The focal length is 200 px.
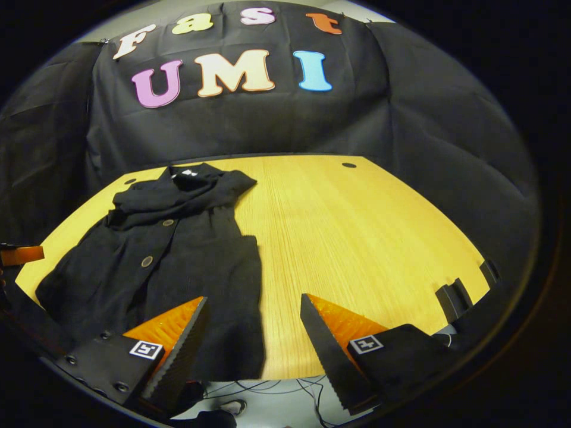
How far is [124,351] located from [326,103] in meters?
1.086

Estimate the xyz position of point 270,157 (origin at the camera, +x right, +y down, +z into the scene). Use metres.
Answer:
(-0.050, -0.252, 0.744)

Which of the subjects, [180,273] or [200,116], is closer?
[180,273]

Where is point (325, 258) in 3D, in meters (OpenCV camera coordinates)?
(0.059, 0.070, 0.272)

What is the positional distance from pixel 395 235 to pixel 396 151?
2.828 ft

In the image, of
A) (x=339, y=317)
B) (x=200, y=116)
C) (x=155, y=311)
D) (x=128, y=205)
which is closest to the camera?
(x=339, y=317)

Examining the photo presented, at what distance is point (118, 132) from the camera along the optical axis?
27.84 inches

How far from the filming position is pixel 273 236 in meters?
0.314

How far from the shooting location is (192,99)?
2.389 ft

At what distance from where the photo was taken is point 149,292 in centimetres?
18.6

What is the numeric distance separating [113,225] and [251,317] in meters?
0.362

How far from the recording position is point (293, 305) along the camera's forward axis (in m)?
0.200

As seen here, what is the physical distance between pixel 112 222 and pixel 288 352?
0.424 meters

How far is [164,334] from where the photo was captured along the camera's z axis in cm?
7.1

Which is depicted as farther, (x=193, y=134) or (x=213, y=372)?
(x=193, y=134)

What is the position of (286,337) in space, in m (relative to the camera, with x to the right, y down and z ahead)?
(0.008, 0.140, 0.162)

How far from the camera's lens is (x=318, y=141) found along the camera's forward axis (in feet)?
3.107

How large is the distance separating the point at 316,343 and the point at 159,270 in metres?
0.235

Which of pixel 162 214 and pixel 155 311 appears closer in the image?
pixel 155 311

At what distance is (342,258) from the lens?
271mm

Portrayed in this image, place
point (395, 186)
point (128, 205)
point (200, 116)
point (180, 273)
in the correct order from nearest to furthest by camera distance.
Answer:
1. point (180, 273)
2. point (128, 205)
3. point (395, 186)
4. point (200, 116)

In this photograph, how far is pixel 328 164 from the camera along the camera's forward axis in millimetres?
680

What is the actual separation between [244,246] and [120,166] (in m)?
1.124
